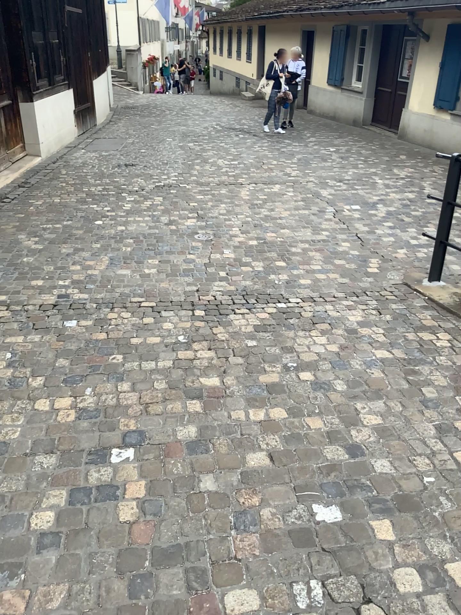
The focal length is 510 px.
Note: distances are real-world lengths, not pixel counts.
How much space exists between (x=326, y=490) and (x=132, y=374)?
3.95 ft

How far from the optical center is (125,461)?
2.08m

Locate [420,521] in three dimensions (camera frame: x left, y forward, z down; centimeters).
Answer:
(-68, 181, 78)

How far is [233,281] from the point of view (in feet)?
12.9

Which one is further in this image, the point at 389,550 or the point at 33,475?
the point at 33,475

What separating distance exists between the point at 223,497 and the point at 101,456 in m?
0.55

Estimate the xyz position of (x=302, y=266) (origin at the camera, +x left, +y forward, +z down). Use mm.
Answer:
(-608, 4254, -284)

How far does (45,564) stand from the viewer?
5.37 feet

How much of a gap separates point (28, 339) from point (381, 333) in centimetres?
215

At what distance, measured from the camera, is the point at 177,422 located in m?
2.33

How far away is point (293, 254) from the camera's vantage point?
14.7ft

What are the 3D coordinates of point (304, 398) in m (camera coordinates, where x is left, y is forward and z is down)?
(-0.37, 2.53, 0.48)

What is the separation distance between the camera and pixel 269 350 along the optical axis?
2963mm

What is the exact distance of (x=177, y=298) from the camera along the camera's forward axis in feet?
11.9

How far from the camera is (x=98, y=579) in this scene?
159 cm

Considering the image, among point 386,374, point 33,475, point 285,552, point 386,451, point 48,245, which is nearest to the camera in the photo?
point 285,552

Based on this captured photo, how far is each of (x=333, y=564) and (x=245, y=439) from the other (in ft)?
2.25

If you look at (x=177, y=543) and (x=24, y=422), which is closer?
(x=177, y=543)

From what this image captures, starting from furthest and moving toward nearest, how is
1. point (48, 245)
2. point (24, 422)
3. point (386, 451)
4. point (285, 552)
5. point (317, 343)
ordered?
point (48, 245) → point (317, 343) → point (24, 422) → point (386, 451) → point (285, 552)

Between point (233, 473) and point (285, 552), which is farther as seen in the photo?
point (233, 473)

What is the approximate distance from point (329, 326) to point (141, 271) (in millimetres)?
1611

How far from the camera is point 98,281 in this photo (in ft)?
12.7

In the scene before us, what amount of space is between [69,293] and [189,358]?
1264 mm
